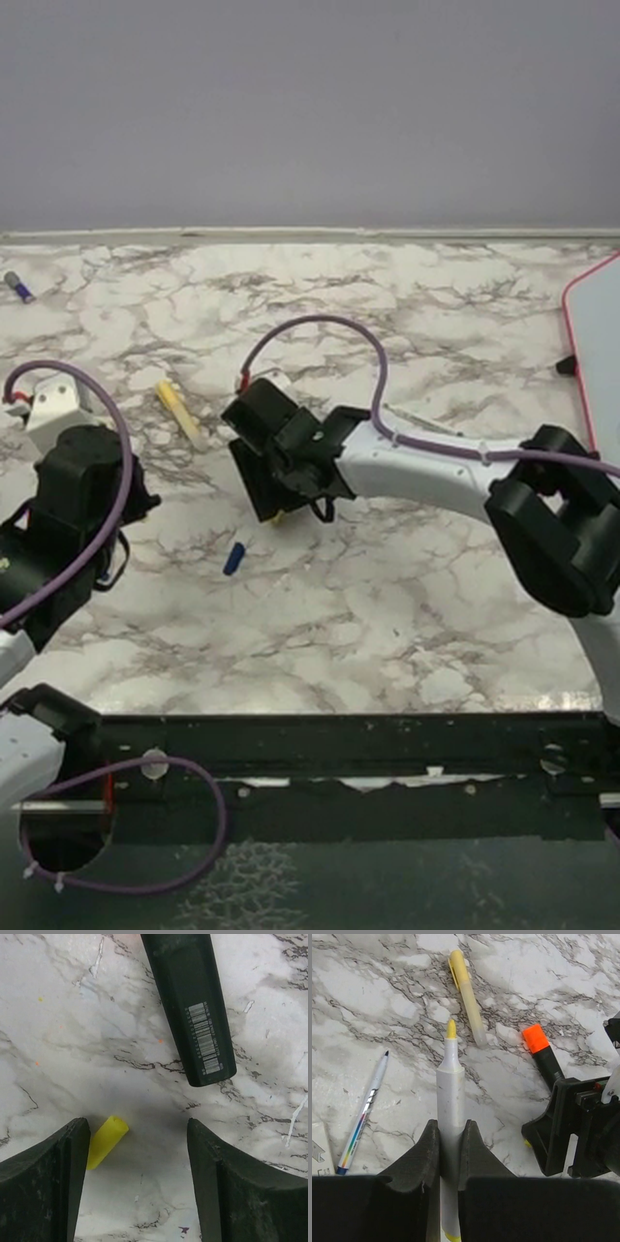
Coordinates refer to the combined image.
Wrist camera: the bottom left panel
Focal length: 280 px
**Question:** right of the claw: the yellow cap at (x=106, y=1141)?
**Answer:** nope

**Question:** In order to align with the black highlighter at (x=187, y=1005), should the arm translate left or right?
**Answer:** Right.

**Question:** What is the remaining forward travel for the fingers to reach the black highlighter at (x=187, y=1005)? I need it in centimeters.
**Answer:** Approx. 2.3 cm.

